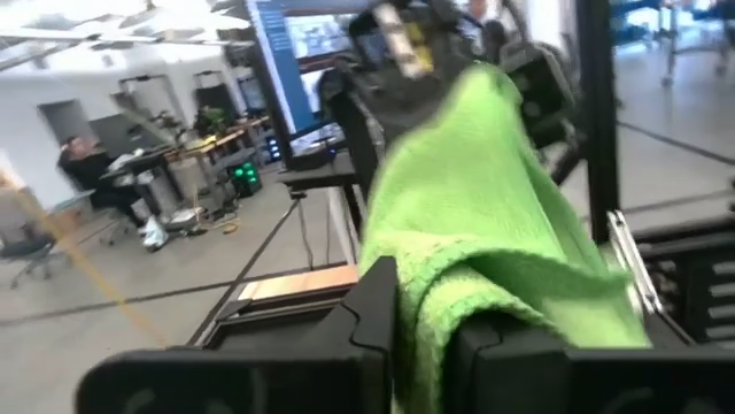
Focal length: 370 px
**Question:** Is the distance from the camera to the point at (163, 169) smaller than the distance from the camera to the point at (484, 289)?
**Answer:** no

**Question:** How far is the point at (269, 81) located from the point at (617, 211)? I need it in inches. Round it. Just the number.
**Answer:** 37

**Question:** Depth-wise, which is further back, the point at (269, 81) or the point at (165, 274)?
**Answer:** point at (165, 274)

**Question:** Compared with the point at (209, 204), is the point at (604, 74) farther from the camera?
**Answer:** no

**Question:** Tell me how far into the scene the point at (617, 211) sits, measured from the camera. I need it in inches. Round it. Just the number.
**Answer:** 23

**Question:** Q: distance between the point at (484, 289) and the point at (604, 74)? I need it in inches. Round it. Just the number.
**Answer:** 22

